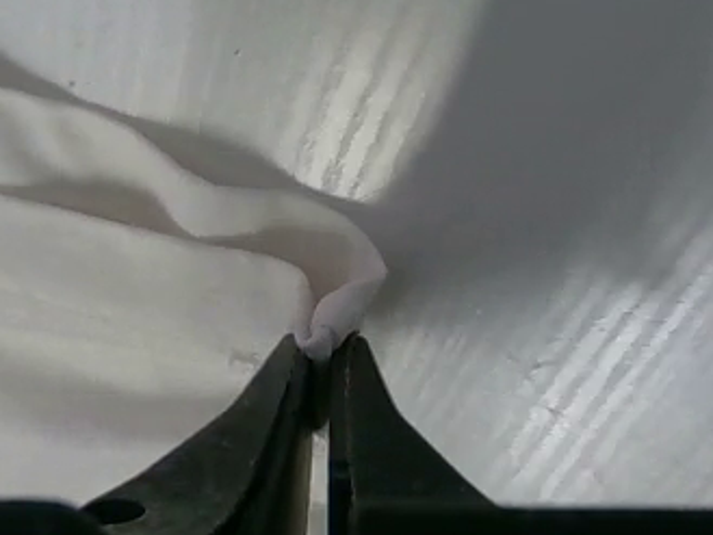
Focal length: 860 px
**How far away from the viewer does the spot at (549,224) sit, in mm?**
138 millimetres

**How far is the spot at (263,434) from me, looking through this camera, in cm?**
9.8 centimetres

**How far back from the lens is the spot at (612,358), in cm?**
14.7 centimetres

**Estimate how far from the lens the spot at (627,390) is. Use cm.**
14.9 centimetres

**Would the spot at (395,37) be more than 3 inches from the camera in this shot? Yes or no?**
Yes

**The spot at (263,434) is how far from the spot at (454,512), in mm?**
65 millimetres

